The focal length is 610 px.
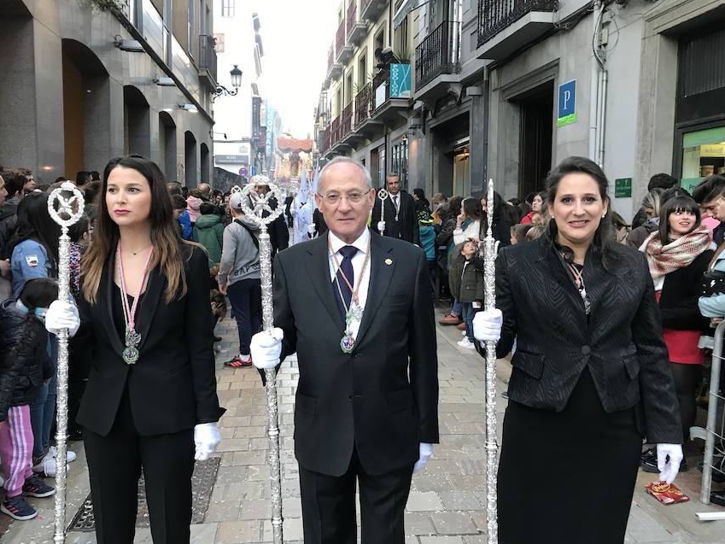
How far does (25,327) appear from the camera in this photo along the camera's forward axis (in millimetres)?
3715

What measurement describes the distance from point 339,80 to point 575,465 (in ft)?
116

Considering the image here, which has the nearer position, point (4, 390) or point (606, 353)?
point (606, 353)

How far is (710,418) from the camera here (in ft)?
13.1

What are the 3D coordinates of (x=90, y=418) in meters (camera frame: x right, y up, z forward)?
(-1.11, -0.60, 2.48)

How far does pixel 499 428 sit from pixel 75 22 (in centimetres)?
902

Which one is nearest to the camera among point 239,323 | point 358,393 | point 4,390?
point 358,393

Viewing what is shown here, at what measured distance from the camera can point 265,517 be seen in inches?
148

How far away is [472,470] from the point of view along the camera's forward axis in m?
4.46

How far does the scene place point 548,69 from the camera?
1096 centimetres

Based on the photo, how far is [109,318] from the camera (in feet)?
8.15

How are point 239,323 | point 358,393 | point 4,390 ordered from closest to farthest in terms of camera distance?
1. point 358,393
2. point 4,390
3. point 239,323

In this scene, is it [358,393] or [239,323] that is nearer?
[358,393]

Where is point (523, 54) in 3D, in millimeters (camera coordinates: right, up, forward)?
(3118, 4231, 11872)

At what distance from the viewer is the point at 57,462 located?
8.37ft

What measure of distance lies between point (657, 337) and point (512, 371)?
2.04 ft

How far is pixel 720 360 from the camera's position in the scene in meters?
3.90

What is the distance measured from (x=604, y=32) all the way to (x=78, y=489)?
352 inches

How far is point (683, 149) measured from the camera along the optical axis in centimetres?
795

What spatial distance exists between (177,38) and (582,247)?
61.4 ft

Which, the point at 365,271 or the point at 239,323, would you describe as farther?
the point at 239,323

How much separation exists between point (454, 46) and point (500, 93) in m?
2.97

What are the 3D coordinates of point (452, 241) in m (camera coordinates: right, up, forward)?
(1.44, 0.49, 9.79)
